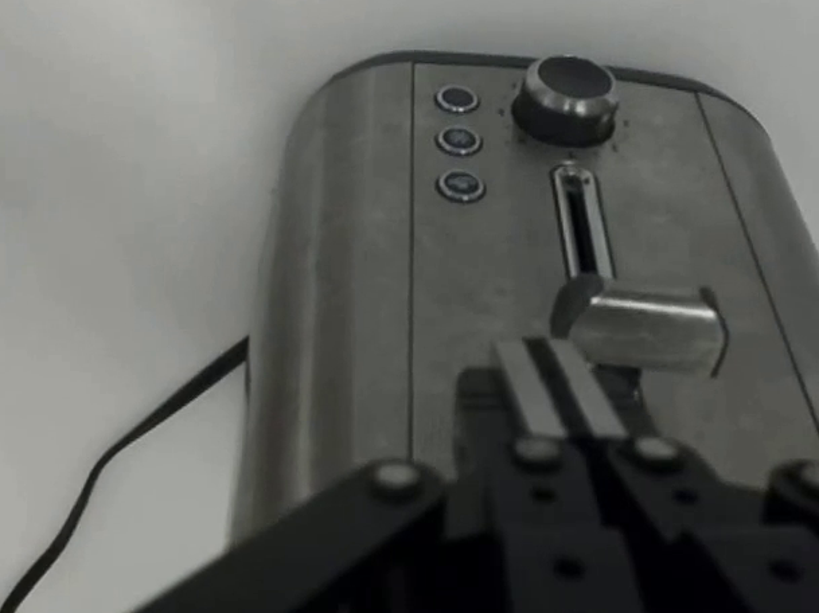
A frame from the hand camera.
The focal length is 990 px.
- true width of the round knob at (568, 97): 1.0 inches.
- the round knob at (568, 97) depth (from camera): 10.0 inches.
